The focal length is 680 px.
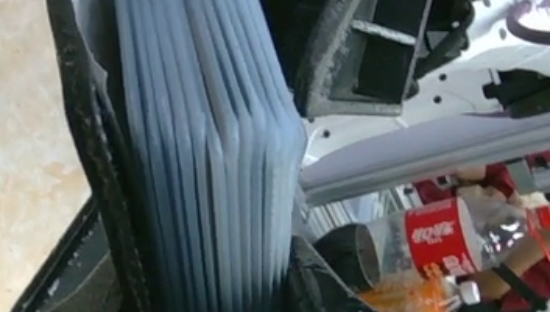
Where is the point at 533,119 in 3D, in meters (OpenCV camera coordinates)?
(0.345, -0.049, 0.940)

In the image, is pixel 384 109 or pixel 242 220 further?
pixel 384 109

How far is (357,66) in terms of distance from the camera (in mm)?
223

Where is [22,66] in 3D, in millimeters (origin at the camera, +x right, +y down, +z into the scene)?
(-218, -77, 562)

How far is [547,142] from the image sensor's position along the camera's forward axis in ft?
3.107

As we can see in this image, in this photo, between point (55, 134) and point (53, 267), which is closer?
point (53, 267)

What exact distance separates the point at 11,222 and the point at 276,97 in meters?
0.454

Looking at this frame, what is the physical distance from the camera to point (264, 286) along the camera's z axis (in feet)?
0.379

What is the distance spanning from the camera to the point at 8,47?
1.810 ft

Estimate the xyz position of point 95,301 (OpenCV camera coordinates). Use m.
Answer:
(-0.027, 0.022, 0.100)

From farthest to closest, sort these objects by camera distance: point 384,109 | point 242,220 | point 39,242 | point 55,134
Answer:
point 55,134 → point 39,242 → point 384,109 → point 242,220

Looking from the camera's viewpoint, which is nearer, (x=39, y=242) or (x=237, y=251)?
(x=237, y=251)

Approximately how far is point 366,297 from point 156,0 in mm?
977

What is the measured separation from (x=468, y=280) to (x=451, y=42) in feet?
2.362

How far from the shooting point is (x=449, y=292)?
1.012 meters

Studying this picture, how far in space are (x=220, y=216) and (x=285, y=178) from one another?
1.2 centimetres

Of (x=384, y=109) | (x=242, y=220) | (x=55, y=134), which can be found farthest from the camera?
(x=55, y=134)

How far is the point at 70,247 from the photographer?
0.560m

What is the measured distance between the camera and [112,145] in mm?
99

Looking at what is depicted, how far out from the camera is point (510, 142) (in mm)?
960

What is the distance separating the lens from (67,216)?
1.857 ft

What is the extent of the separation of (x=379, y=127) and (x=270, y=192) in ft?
1.581

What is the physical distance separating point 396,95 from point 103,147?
0.143 meters
